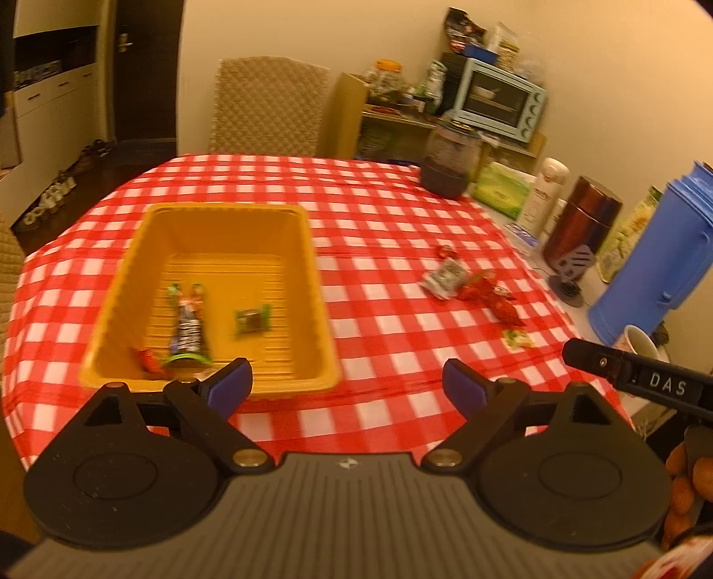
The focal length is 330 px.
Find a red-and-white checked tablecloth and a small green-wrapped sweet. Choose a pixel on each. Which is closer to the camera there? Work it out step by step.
Red-and-white checked tablecloth: at (379, 214), depth ≈ 60.2 cm
Small green-wrapped sweet: at (253, 320), depth ≈ 33.9 cm
Comparison: 33.9 < 60.2
Answer: small green-wrapped sweet
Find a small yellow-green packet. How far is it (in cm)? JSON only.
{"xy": [518, 339], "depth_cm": 41.0}
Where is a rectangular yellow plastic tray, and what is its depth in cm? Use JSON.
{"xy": [307, 249], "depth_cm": 37.2}
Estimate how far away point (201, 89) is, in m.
1.208
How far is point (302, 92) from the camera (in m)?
1.147
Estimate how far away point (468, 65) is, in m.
1.081
